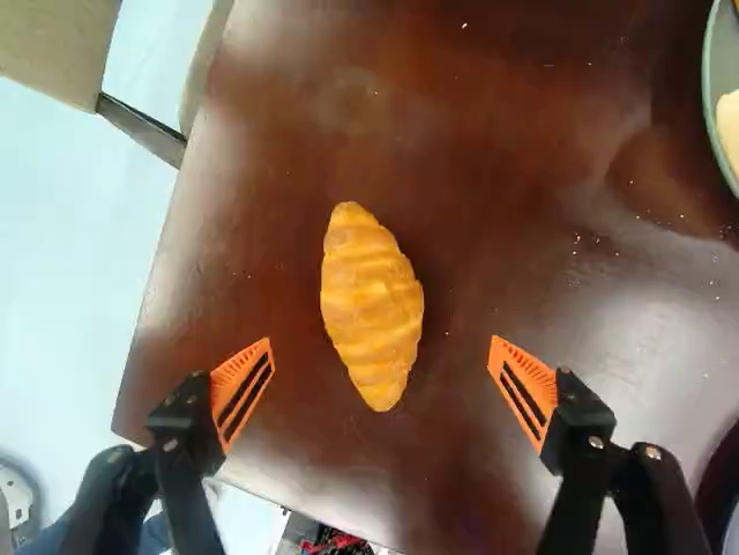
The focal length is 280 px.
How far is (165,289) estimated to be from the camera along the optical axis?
8.67 inches

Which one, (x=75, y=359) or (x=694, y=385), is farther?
(x=75, y=359)

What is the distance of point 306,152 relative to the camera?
202 mm

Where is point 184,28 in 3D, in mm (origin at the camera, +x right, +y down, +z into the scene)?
(-652, -864, 881)

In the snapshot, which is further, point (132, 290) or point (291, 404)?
point (132, 290)

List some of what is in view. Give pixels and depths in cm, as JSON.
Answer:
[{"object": "croissant", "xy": [372, 308], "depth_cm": 16.7}]

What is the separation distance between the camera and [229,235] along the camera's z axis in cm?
21.2

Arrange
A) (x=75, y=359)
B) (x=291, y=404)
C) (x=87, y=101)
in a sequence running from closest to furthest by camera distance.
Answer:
(x=291, y=404)
(x=87, y=101)
(x=75, y=359)

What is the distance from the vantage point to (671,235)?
0.19 metres

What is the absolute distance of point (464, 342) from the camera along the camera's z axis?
0.21 m

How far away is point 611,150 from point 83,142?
4.967 feet

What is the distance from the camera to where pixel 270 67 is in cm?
19.7

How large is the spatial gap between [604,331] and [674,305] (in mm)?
55

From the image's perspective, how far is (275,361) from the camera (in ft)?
0.73

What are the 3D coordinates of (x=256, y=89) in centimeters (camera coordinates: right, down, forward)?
(-9.0, -14.5, 19.9)

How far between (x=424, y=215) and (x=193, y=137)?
184mm

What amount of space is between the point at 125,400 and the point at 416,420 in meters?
0.25

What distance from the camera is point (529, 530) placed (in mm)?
225
